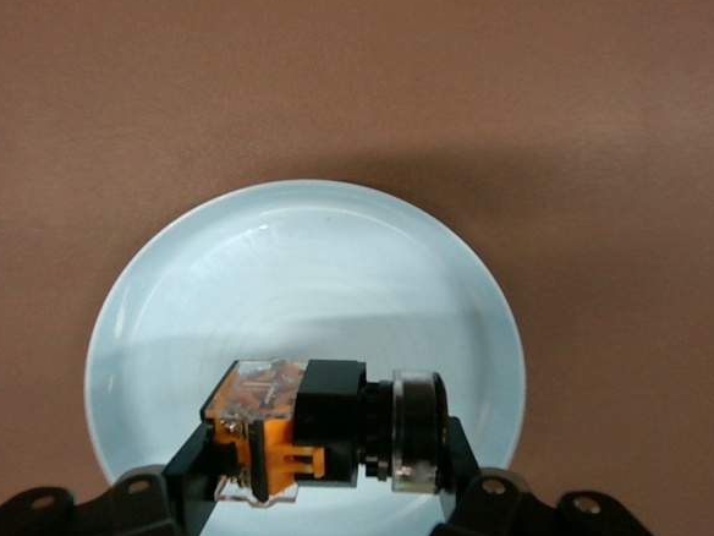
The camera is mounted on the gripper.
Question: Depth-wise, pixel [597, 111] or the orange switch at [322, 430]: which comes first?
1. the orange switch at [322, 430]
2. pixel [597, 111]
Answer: 1

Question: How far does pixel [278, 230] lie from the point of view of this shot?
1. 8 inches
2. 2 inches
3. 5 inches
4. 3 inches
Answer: 1

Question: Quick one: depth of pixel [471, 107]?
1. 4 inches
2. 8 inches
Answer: 2

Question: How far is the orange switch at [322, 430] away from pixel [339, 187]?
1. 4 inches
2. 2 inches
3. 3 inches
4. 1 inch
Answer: 1

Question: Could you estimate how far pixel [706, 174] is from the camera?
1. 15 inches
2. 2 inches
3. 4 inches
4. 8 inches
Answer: 4

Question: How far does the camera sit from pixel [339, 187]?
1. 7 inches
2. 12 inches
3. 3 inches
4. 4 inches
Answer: 1

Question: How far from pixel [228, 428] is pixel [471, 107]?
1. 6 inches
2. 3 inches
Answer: 1

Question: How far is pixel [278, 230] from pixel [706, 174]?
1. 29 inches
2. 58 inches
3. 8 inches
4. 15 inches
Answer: 3

